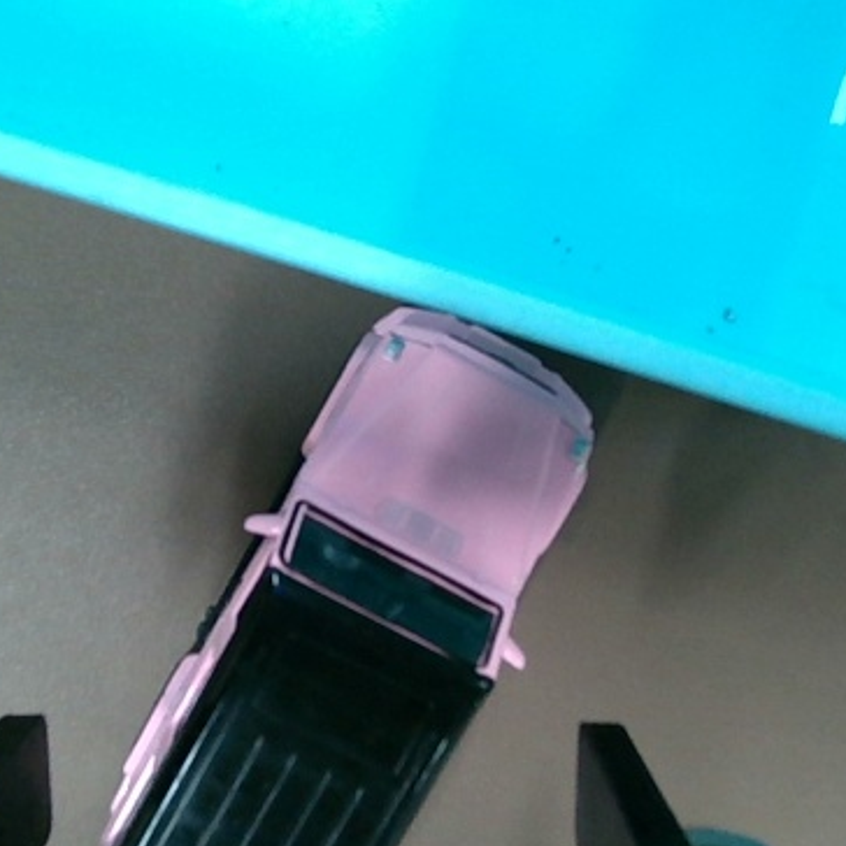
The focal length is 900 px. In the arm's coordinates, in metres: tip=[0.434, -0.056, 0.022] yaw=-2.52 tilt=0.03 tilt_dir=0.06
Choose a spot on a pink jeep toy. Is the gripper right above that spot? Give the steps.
Pink jeep toy: pixel (298, 735)
Where the gripper would land: (320, 740)
Error right in the picture: about -0.001 m
Error up in the picture: about 0.013 m
Picture right, in the arm's axes = (cos(yaw), sin(yaw)) = (cos(-2.52), sin(-2.52)) = (-0.813, -0.582)
Picture up, in the arm's axes = (-sin(yaw), cos(yaw)) = (0.582, -0.813)
Move = error right * picture right + error up * picture up = -0.001 * (-0.813, -0.582) + 0.013 * (0.582, -0.813) = (0.008, -0.010) m
New position = tip + move = (0.434, -0.056) + (0.008, -0.010) = (0.442, -0.066) m
Distance to move = sqrt(0.008^2 + (-0.010)^2) = 0.013 m
Lined up (within 0.02 m)? 0.013 < 0.02, so yes
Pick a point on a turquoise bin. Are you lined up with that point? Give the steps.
Turquoise bin: pixel (737, 128)
Where the gripper would land: (320, 740)
Error right in the picture: about 0.083 m
Error up in the picture: about 0.113 m
Picture right, in the arm's axes = (cos(yaw), sin(yaw)) = (cos(-2.52), sin(-2.52)) = (-0.813, -0.582)
Picture up, in the arm's axes = (-sin(yaw), cos(yaw)) = (0.582, -0.813)
Move = error right * picture right + error up * picture up = 0.083 * (-0.813, -0.582) + 0.113 * (0.582, -0.813) = (-0.002, -0.140) m
New position = tip + move = (0.434, -0.056) + (-0.002, -0.140) = (0.432, -0.196) m
Distance to move = sqrt((-0.002)^2 + (-0.140)^2) = 0.140 m
Lined up (within 0.02 m)? 0.140 >= 0.02, so no
